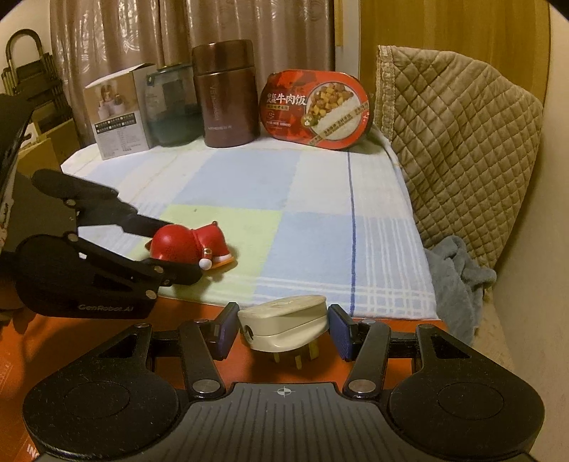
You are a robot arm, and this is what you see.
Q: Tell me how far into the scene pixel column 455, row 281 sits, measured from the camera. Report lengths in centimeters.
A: 38.3 cm
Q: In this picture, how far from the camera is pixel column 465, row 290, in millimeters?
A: 374 mm
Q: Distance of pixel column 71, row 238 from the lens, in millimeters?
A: 129 mm
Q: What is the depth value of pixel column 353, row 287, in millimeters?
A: 208 mm
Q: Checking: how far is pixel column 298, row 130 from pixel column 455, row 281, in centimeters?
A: 37.1 cm
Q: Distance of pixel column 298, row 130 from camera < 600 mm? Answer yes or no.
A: Yes
